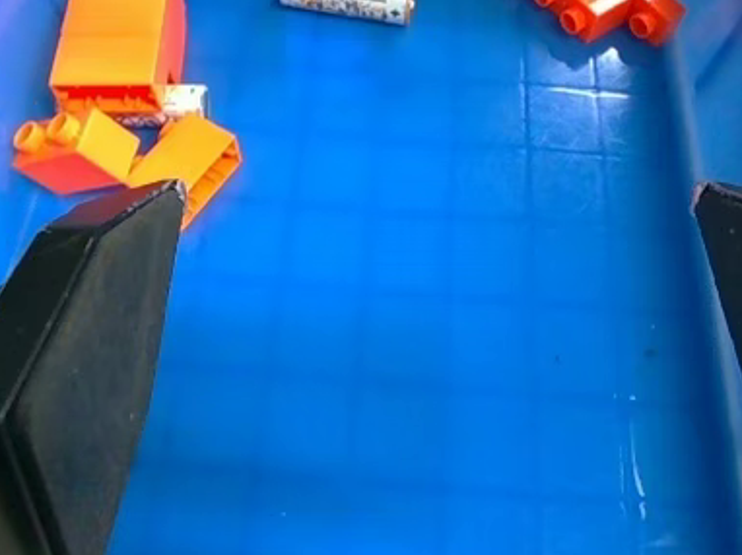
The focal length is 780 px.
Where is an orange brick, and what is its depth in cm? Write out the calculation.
Pixel: (70, 156)
Opposite edges: (13, 160), (136, 144)
Span in the image = √((136 − 13)² + (160 − 144)²) = 124 px
Physical span ≈ 3.4 cm
Depth = focal length × physical span ÷ span in the image = 780 × 3.4 ÷ 124 = 21.4 cm
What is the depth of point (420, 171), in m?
0.235
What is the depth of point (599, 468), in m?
0.193
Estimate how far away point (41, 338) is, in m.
0.064
